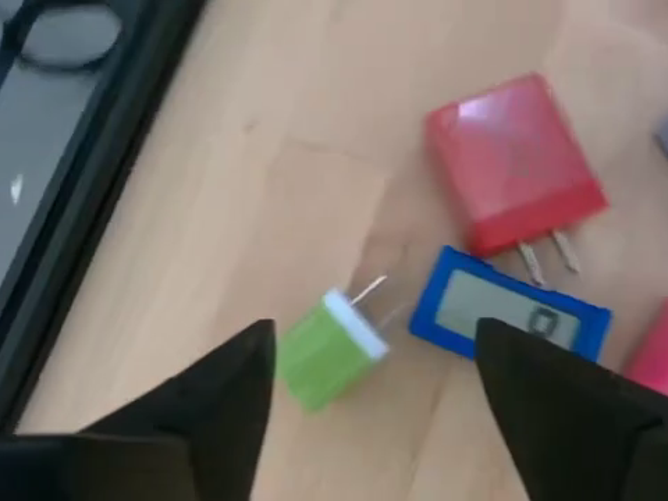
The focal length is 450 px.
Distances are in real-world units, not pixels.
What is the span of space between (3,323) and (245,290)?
0.098 meters

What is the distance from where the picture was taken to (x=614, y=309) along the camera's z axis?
164mm

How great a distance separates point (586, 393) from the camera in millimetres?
68

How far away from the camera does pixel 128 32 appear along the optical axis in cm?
19.7

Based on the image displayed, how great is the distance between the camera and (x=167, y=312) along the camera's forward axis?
0.185m

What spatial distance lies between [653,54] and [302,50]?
0.143 m

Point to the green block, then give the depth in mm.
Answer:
[329, 348], 145 mm

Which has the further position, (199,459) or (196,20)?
(196,20)

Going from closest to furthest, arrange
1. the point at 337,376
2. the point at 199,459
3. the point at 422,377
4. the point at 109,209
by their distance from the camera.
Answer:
the point at 199,459
the point at 337,376
the point at 422,377
the point at 109,209

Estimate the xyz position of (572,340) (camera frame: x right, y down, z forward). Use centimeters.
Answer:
(8.1, 3.0, 15.2)

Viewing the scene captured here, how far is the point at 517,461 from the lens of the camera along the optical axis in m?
0.088

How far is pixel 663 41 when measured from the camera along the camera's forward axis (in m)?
0.179

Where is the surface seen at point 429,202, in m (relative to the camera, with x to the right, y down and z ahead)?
(0.038, -0.019, 0.179)

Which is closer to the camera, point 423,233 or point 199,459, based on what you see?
point 199,459

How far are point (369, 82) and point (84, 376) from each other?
0.562 feet

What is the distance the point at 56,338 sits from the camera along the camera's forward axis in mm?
189

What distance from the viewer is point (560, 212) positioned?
14.8cm

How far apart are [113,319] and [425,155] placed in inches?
5.74

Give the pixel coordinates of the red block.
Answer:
[512, 160]
